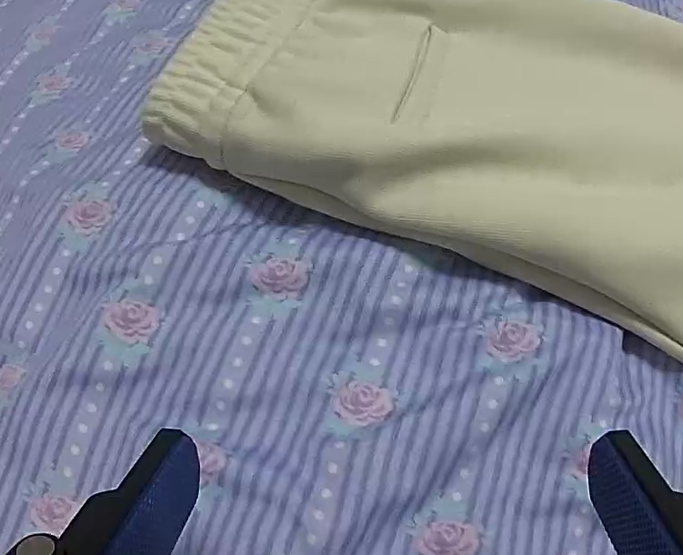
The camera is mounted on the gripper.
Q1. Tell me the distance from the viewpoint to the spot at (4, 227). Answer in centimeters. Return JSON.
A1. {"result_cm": 25.1}

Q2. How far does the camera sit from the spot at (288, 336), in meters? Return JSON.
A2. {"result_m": 0.226}

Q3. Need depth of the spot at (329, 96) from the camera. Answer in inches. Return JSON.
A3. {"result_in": 9.5}

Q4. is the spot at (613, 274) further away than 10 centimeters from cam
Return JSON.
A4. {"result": true}

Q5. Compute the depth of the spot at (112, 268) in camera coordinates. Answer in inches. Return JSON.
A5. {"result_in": 9.4}

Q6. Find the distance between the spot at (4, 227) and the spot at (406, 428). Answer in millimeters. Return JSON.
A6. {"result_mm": 221}

